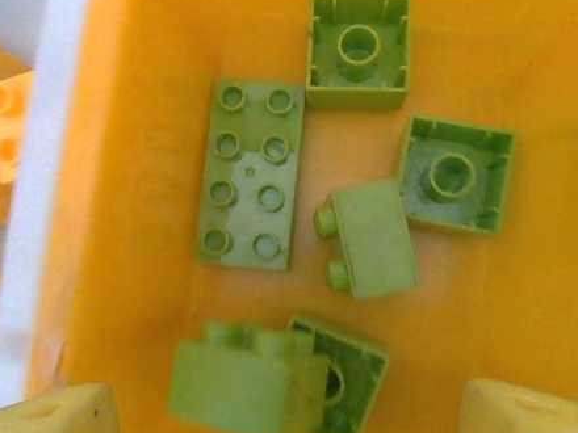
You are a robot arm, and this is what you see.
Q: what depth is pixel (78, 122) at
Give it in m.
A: Roughly 0.110 m from the viewpoint.
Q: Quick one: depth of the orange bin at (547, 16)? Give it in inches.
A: I'd say 5.4 in.
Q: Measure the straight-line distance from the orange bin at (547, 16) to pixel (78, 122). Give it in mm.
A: About 122 mm, straight-line.
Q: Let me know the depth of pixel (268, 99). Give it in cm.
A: The camera is 16.9 cm from pixel (268, 99).
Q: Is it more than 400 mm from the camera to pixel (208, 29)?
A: no
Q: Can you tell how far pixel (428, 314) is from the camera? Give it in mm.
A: Its depth is about 174 mm.
